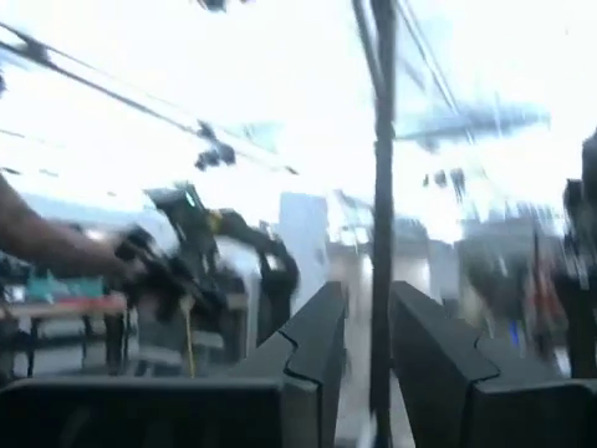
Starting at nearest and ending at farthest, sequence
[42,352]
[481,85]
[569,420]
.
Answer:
[569,420]
[42,352]
[481,85]

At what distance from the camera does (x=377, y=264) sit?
808 mm

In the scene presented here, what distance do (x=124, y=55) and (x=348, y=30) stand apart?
1.583 meters

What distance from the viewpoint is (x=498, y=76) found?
2630mm

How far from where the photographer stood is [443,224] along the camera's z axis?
3.251m

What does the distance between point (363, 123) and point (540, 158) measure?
139.0 cm

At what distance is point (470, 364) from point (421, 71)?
115.39 inches

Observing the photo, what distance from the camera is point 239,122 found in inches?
131.80

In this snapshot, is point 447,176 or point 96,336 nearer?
point 96,336

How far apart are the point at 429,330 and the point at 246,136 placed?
3.504m

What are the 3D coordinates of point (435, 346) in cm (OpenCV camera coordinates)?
(2.4, 2.2, 7.0)

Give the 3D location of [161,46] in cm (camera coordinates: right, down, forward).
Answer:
(-94.4, -122.4, 286.2)

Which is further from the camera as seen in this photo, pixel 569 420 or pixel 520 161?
pixel 520 161

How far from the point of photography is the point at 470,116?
289.8 centimetres

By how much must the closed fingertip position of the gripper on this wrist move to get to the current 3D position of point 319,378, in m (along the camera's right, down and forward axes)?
(-0.015, 0.003, -0.049)

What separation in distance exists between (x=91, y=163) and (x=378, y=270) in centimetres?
279.0

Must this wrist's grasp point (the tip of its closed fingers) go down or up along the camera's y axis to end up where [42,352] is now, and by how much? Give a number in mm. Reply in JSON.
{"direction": "down", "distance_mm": 690}

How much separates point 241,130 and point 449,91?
166.6 centimetres

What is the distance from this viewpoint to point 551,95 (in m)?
2.671

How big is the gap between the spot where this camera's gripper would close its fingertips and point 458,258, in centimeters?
328.6

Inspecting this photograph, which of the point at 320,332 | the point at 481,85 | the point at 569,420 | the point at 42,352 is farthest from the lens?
the point at 481,85

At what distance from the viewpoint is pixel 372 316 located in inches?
32.13

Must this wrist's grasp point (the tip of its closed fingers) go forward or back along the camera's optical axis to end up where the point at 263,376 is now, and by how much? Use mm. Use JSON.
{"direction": "back", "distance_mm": 49}

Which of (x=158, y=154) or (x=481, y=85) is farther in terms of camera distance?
(x=158, y=154)

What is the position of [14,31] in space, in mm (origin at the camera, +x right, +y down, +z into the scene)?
(-1805, -1224, 2701)

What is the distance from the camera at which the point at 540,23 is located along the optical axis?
91.06 inches

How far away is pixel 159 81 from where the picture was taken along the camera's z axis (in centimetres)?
308.8
